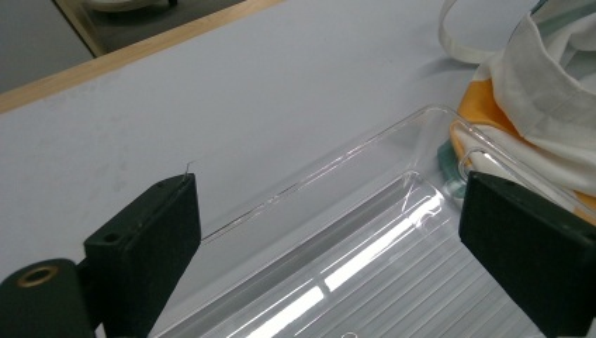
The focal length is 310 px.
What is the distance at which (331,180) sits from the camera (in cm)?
26.2

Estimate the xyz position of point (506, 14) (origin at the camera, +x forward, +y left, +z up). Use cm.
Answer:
(38.2, -26.6, 19.4)

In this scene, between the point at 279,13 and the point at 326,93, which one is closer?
the point at 326,93

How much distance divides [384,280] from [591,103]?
16.1cm

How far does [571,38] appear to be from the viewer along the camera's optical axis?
25.8 centimetres

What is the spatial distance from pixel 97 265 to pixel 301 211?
19.1 centimetres

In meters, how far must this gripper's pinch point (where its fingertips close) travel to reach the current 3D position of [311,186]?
0.148

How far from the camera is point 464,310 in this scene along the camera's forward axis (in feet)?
0.643

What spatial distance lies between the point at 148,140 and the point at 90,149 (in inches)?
2.32

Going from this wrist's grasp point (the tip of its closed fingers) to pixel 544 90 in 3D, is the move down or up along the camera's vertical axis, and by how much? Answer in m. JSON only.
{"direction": "up", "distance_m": 0.054}

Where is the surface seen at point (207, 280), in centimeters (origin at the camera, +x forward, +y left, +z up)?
(22.0, 6.5, -8.2)

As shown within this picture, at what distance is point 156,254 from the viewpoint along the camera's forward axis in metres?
0.072

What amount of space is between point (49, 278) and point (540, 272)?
9.7 cm

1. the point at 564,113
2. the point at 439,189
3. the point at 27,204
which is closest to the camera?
the point at 564,113

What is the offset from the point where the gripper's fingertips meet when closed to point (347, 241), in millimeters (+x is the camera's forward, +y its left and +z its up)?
(116, -28, -48)

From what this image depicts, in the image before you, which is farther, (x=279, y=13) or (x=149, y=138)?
(x=279, y=13)

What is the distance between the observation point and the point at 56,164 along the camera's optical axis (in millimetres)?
297

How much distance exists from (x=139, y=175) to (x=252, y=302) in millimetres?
160

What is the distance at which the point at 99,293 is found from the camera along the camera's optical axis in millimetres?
63

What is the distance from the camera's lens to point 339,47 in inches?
14.50

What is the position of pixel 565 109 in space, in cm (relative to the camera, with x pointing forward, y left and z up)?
(17.9, -16.0, 3.5)

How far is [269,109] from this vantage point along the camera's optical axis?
31.8cm

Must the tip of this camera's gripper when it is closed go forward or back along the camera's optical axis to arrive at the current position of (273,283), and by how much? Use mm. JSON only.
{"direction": "forward", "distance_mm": 103}

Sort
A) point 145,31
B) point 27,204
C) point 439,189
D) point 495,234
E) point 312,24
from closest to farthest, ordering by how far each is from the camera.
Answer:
point 495,234 < point 439,189 < point 27,204 < point 312,24 < point 145,31

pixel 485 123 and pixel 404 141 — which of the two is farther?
pixel 404 141

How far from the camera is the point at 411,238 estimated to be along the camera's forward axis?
0.227 metres

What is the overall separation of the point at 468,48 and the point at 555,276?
330 millimetres
